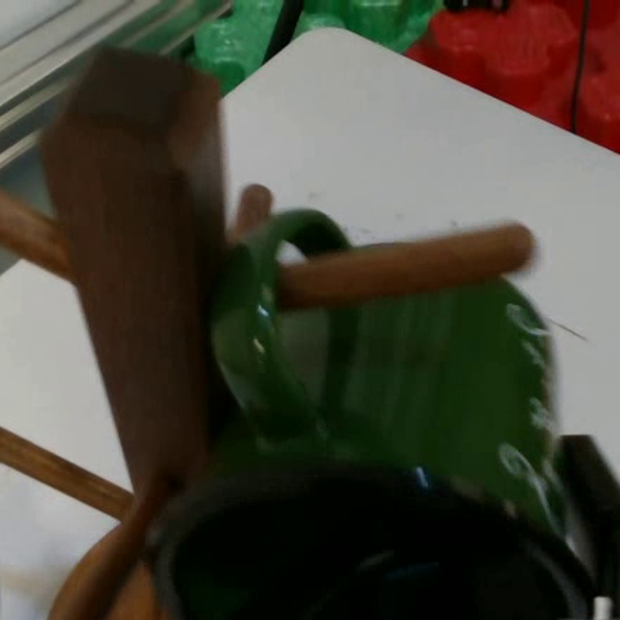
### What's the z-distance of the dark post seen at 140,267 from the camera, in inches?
The dark post seen at 140,267 sits about 6.0 inches away.

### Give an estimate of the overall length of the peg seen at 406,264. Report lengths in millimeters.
It's about 48 millimeters long.

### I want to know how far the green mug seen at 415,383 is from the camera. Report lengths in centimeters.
That's 16.8 centimeters.

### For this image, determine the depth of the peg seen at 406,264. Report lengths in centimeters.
15.2 centimeters or so.

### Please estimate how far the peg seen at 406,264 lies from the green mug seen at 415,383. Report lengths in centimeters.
It comes to 2.7 centimeters.

